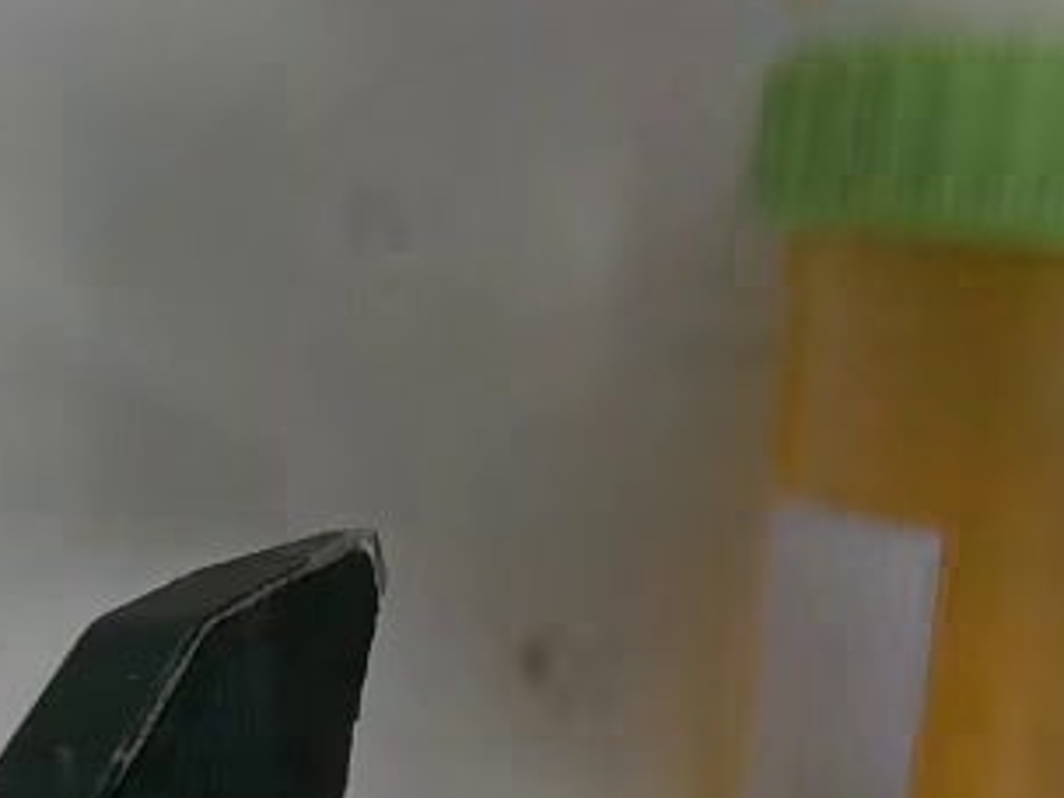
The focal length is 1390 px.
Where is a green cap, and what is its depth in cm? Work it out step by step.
Location: (995, 141)
Edges: (1006, 244), (1027, 46)
Span in the image = sqrt((1027 - 1006)^2 + (244 - 46)^2) = 199 px
Physical span: about 1.3 cm
Depth = focal length * physical span / span in the image = 1390 * 1.3 / 199 = 9.1 cm
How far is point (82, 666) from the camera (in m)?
0.07
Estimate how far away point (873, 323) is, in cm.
9.4
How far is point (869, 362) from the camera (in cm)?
9.4
